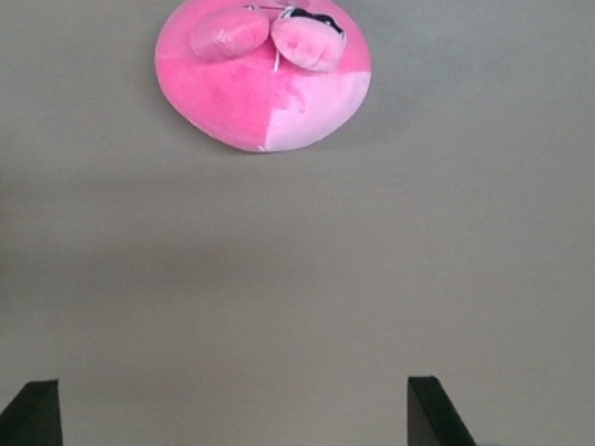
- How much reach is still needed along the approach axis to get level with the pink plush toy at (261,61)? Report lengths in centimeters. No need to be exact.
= 30
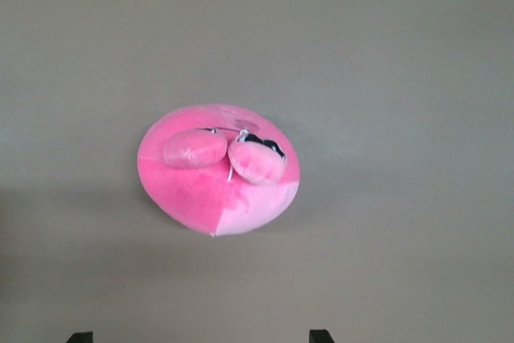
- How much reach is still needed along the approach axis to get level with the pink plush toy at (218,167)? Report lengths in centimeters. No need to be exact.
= 19
